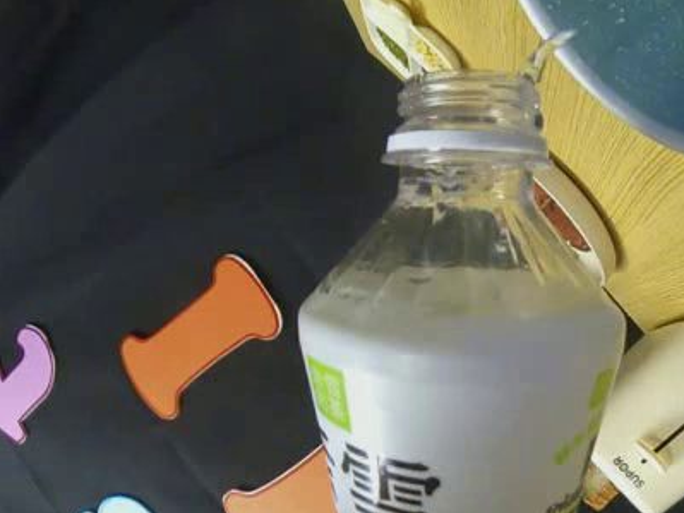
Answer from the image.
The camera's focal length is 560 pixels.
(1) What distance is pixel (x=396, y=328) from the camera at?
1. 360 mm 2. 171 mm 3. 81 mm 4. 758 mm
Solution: 3. 81 mm
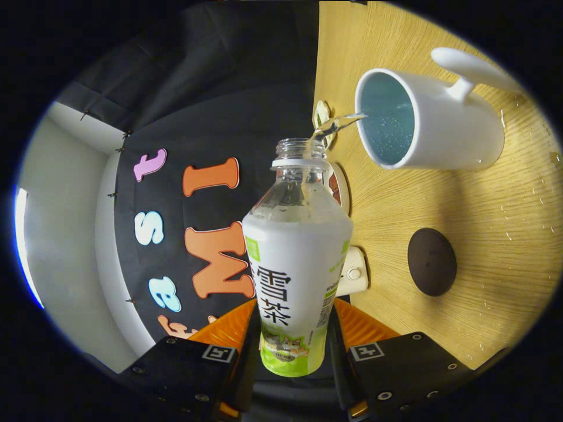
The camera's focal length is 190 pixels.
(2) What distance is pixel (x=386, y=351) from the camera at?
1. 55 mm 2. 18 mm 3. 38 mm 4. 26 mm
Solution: 1. 55 mm
